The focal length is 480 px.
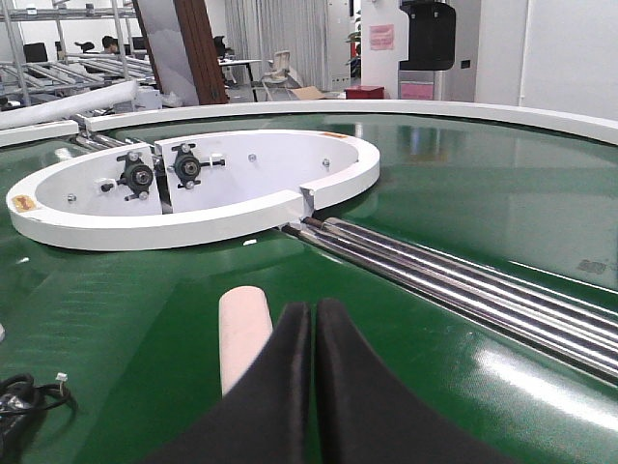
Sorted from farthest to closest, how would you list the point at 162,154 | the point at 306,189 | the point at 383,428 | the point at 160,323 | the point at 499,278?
the point at 162,154 > the point at 306,189 > the point at 499,278 > the point at 160,323 > the point at 383,428

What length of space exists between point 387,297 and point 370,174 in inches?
13.66

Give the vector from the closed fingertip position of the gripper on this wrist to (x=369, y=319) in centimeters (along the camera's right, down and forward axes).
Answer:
(5.7, 6.7, 32.6)

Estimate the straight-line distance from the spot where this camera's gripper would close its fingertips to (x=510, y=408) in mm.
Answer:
277

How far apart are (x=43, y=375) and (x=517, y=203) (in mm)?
642

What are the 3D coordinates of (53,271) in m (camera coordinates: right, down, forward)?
(-0.308, 0.067, 0.577)

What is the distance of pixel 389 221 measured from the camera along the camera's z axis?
0.684 meters

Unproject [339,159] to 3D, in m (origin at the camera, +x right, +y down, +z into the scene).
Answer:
(0.065, -0.122, 1.014)

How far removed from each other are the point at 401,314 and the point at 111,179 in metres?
0.757

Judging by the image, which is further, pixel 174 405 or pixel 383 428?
pixel 174 405

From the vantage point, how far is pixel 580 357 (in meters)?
0.385

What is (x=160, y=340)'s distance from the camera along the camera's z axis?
434mm

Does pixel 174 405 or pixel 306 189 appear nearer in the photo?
pixel 174 405

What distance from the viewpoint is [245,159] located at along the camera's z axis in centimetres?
115.5

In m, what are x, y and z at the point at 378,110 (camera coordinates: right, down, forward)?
(0.230, -0.350, 1.583)

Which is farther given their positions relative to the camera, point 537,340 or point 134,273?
point 134,273

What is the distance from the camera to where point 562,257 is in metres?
0.549

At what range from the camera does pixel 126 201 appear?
1.030 metres

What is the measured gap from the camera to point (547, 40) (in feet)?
10.674

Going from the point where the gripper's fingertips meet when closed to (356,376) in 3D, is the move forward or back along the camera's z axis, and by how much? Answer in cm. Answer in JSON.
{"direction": "back", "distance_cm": 4.0}

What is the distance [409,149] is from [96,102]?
1.340 m

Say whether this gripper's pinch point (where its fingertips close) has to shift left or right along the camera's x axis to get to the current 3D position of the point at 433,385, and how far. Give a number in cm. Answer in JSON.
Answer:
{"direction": "right", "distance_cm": 9.4}

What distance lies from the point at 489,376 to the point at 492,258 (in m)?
0.217

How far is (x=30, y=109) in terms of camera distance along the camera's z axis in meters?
1.807

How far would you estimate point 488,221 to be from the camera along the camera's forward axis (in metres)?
0.660

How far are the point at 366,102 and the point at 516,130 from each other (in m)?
0.555

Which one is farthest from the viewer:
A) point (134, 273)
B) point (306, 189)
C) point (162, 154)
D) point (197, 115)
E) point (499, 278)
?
point (197, 115)
